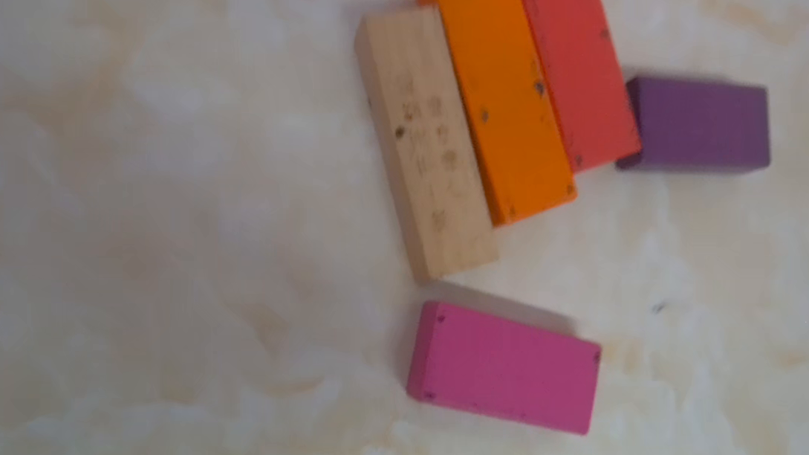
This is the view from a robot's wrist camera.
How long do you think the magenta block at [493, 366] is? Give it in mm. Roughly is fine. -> 62
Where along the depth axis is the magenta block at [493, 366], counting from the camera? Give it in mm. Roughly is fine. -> 153
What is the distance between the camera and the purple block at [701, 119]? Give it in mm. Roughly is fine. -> 181
